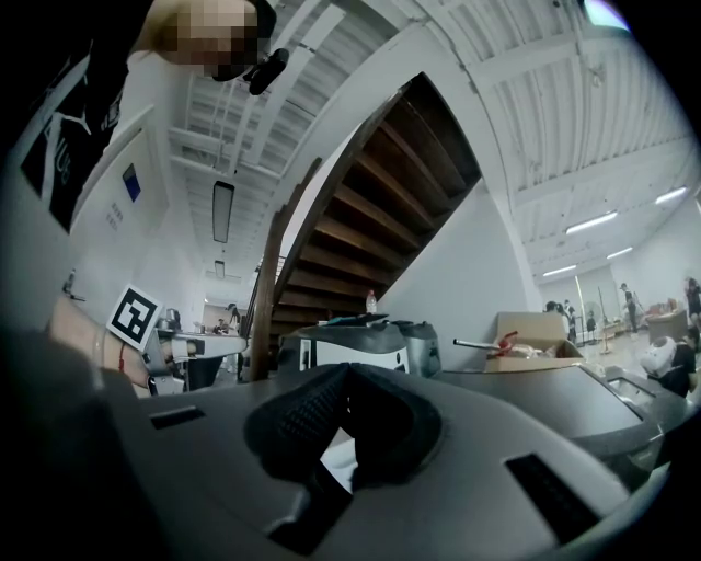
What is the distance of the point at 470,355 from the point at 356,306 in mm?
1429

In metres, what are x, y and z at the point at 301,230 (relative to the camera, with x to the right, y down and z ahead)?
(-0.406, -0.406, 1.263)

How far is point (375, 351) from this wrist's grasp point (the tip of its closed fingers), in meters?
0.589

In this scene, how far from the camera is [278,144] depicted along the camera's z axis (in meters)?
1.228

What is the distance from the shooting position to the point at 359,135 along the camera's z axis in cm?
88.2

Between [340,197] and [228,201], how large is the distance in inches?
51.01

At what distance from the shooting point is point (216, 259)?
3.353m

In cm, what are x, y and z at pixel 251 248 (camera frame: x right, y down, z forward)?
(-205.4, -67.1, 302.0)

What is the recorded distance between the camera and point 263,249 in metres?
3.024

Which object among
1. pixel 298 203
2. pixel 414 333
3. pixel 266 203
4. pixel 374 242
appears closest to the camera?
pixel 414 333

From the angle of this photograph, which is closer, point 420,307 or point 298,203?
point 298,203

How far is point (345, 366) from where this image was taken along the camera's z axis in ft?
0.335

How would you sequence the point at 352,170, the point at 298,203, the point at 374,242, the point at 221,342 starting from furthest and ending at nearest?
1. the point at 374,242
2. the point at 298,203
3. the point at 352,170
4. the point at 221,342

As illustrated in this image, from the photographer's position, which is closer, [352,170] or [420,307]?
[352,170]

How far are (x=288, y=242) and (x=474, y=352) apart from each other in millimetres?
2135

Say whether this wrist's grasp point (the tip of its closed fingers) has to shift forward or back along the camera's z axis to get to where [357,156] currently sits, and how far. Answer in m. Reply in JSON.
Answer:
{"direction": "forward", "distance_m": 0.835}

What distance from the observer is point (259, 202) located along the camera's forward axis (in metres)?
1.940

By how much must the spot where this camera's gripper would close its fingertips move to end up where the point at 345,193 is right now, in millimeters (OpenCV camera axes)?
(-44, -704, 1031)

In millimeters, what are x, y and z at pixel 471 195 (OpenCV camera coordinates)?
(1337, -962, 1496)

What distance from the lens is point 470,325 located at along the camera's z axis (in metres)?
1.374

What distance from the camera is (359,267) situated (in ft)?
5.669

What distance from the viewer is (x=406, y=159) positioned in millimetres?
1080

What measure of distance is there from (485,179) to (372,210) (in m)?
1.285

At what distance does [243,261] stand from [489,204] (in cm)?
470.1

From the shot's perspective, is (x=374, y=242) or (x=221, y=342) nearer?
(x=221, y=342)

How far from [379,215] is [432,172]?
702 mm

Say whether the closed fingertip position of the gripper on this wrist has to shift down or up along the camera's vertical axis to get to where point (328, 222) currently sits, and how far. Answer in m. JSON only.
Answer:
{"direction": "up", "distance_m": 0.513}
